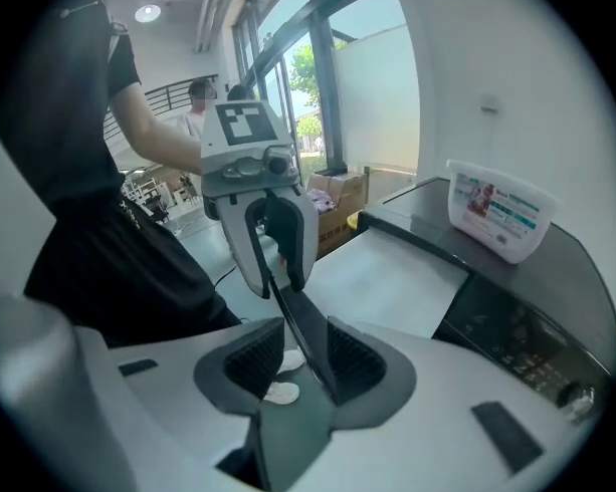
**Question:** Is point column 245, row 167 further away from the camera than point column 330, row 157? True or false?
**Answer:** False.

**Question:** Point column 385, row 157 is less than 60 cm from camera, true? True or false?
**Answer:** False.

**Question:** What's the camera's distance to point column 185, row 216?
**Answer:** Approx. 287.1 cm.

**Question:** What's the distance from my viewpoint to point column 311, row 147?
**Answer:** Approx. 186.6 cm.

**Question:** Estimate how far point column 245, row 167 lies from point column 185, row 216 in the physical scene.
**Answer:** Approx. 392.4 cm.

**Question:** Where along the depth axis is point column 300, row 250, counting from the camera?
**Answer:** Approx. 14.2 cm.

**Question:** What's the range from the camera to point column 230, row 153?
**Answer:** Approx. 11.5 cm.

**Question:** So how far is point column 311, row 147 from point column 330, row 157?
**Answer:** Approx. 59.9 cm.

